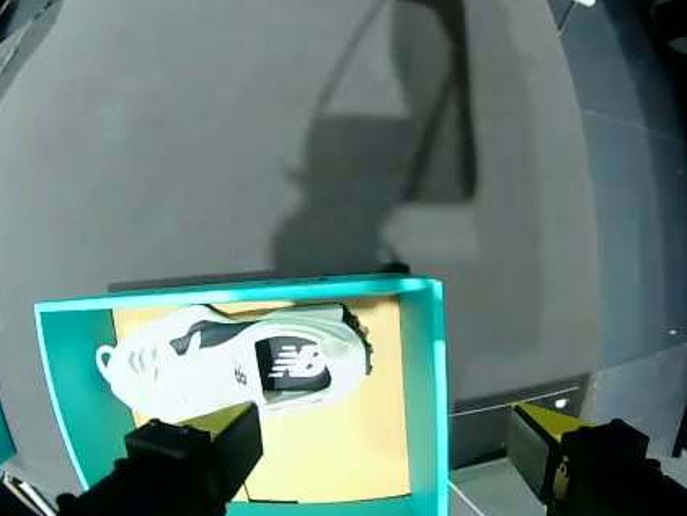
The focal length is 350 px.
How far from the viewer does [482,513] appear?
9.38 inches

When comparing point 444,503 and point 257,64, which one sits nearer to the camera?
point 444,503

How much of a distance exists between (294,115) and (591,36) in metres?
1.82

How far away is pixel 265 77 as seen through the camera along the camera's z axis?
0.38 metres

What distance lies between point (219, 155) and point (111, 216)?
0.17 metres

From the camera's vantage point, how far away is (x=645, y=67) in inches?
46.00

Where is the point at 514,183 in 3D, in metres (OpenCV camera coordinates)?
(0.206, -0.095, 0.380)

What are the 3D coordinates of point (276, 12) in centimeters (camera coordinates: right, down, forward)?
(-10.6, -33.6, 38.1)

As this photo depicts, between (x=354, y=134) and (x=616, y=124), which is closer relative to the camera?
(x=354, y=134)

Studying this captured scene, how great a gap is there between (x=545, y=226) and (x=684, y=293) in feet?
5.63

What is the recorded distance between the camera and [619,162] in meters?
1.15

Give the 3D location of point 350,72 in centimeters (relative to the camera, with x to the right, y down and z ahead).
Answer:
(0.0, -22.6, 38.0)

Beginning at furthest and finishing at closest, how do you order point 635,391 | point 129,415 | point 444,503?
point 635,391, point 129,415, point 444,503

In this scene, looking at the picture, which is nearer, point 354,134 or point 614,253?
point 354,134

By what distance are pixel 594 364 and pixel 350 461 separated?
1.193 feet

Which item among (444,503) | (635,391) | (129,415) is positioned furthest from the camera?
(635,391)

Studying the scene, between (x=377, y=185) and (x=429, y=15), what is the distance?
26.8 cm

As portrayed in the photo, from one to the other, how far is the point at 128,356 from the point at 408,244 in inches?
12.94

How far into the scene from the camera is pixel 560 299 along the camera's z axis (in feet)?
1.24

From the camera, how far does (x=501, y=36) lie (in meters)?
0.38

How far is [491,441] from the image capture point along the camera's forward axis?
0.37 m

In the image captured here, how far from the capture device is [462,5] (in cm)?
38.4

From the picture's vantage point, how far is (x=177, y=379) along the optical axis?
27.9 cm
